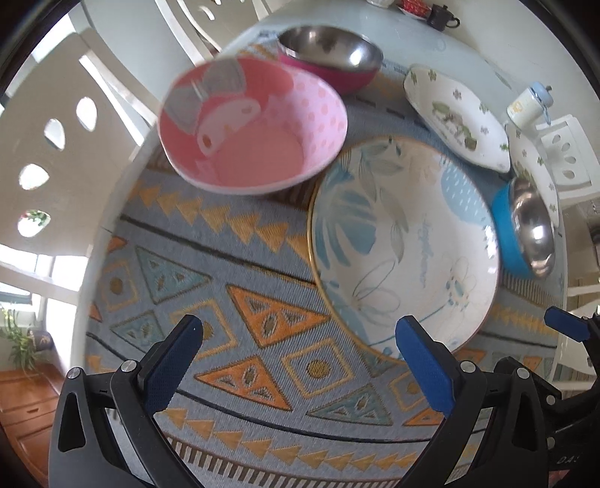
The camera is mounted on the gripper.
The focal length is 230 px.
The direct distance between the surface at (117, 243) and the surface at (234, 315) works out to 0.147 m.
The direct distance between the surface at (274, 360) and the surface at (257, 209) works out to 0.132 m.
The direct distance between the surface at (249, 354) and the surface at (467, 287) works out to 0.217 m.
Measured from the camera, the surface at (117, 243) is 0.183 m away.
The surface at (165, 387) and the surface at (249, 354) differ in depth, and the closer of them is the surface at (165, 387).
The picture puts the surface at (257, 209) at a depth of 0.201 m.
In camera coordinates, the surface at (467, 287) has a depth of 0.183 m.
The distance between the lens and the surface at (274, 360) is 0.176 m.
